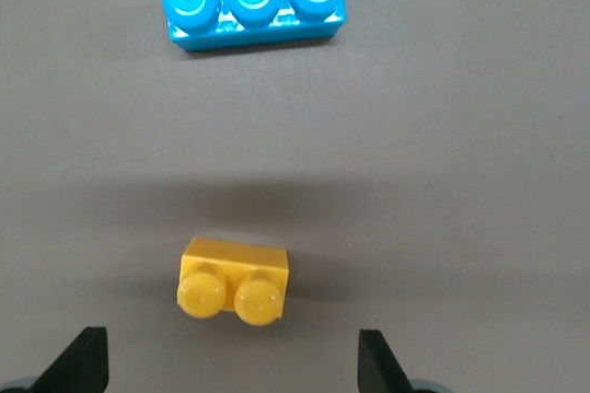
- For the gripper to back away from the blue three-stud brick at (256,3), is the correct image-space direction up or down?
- Down
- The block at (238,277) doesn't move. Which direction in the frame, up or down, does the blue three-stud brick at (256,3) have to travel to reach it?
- Down
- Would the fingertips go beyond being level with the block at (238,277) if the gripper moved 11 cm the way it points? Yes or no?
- Yes
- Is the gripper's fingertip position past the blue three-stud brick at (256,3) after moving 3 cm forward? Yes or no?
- No
